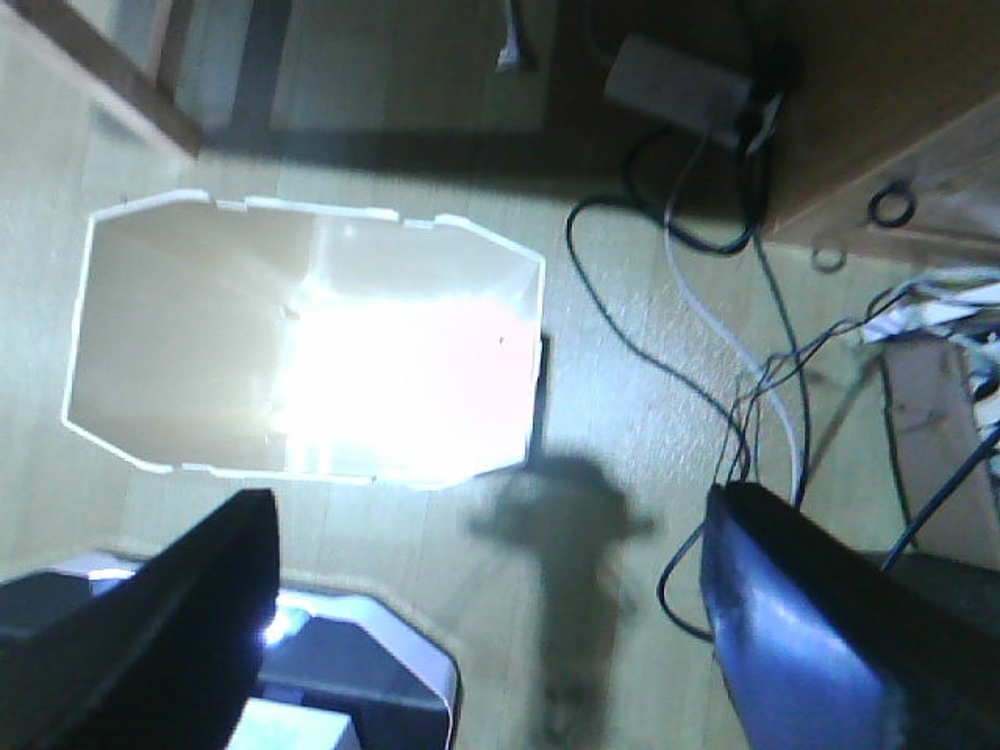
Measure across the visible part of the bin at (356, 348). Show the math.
Actual span ≈ 35.0 cm
Opposite edges: (72, 320), (537, 366)
Span in pixels = √((537 - 72)² + (366 - 320)²) = 467 px
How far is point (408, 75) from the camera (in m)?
1.015
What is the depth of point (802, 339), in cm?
99.3
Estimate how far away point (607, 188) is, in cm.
100.5
